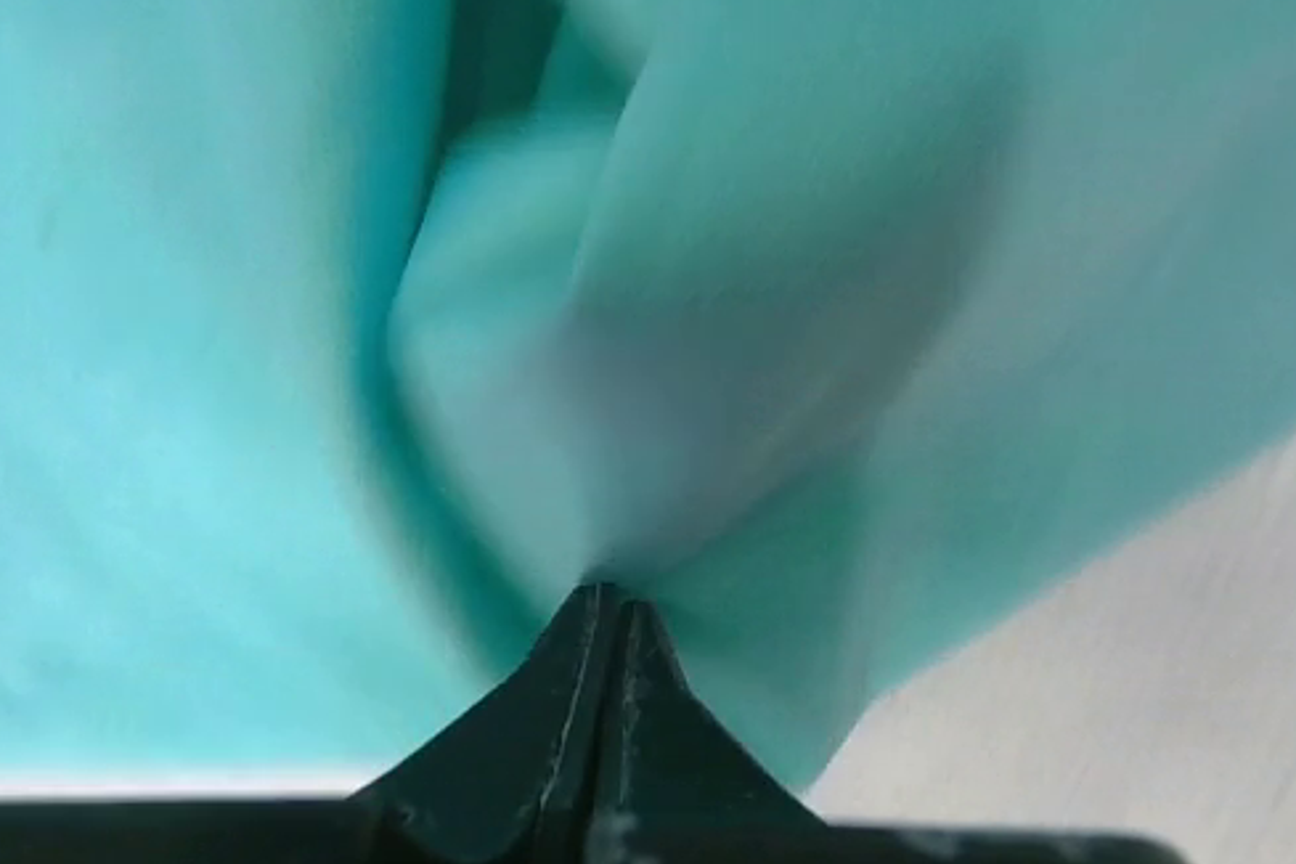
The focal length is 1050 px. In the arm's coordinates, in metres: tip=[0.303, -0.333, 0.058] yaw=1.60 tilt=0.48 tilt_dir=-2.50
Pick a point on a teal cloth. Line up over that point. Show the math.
Teal cloth: pixel (348, 250)
Spot straight below the gripper: (657, 552)
Error right in the image ≈ -0.053 m
Error up in the image ≈ 0.044 m
Image right, in the arm's axes = (cos(yaw), sin(yaw)) = (cos(1.60), sin(1.60)) = (-0.029, 1.000)
Image up, in the arm's axes = (-sin(yaw), cos(yaw)) = (-1.000, -0.029)
Move = error right × image right + error up × image up = -0.053 × (-0.029, 1.000) + 0.044 × (-1.000, -0.029) = (-0.042, -0.054) m
Target = tip + move = (0.303, -0.333) + (-0.042, -0.054) = (0.261, -0.387) m
Distance to move = √((-0.042)² + (-0.054)²) = 0.068 m
Lined up before the move (within 0.02 m)? 0.068 ≥ 0.02, so no
